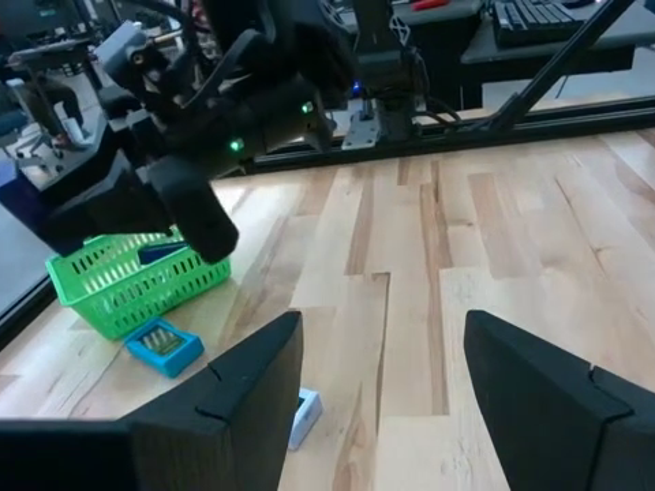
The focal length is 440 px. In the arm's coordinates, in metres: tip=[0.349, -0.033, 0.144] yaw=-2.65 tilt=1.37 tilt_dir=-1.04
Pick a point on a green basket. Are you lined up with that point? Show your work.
Green basket: pixel (119, 292)
Spot straight below the gripper: below the image
Error right in the image ≈ -0.226 m
Error up in the image ≈ 0.213 m
Image right, in the arm's axes = (cos(yaw), sin(yaw)) = (cos(-2.65), sin(-2.65)) = (-0.882, -0.472)
Image up, in the arm's axes = (-sin(yaw), cos(yaw)) = (0.472, -0.882)
Move = error right × image right + error up × image up = -0.226 × (-0.882, -0.472) + 0.213 × (0.472, -0.882) = (0.300, -0.081) m
Goal = tip + move = (0.349, -0.033) + (0.300, -0.081) = (0.649, -0.114) m
Distance to move = √(0.300² + (-0.081)²) = 0.311 m
Lined up (within 0.02 m)? 0.311 ≥ 0.02, so no
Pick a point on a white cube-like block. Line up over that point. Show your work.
White cube-like block: pixel (307, 415)
Spot straight below the gripper: below the image
Error right in the image ≈ -0.060 m
Error up in the image ≈ 0.095 m
Image right, in the arm's axes = (cos(yaw), sin(yaw)) = (cos(-2.65), sin(-2.65)) = (-0.882, -0.472)
Image up, in the arm's axes = (-sin(yaw), cos(yaw)) = (0.472, -0.882)
Move = error right × image right + error up × image up = -0.060 × (-0.882, -0.472) + 0.095 × (0.472, -0.882) = (0.098, -0.055) m
Goal = tip + move = (0.349, -0.033) + (0.098, -0.055) = (0.447, -0.088) m
Distance to move = √(0.098² + (-0.055)²) = 0.112 m
Lined up before moving (within 0.02 m)? 0.112 ≥ 0.02, so no
